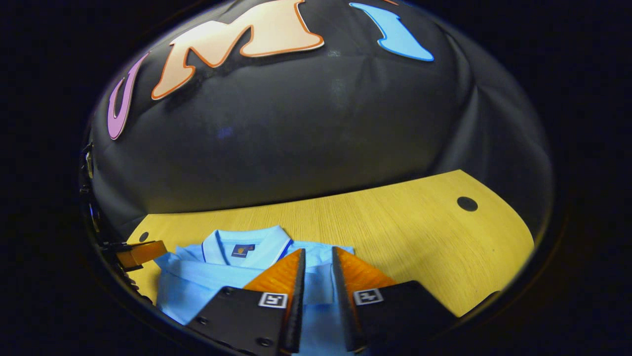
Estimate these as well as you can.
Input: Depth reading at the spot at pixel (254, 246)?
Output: 229 millimeters
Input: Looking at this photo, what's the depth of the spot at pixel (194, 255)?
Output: 195 millimeters
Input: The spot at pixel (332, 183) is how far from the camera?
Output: 327 millimeters
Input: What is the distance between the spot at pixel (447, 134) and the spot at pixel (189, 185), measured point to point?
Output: 682 millimeters
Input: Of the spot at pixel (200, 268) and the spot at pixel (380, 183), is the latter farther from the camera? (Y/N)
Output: Y
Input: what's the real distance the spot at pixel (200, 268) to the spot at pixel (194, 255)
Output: 49 millimeters
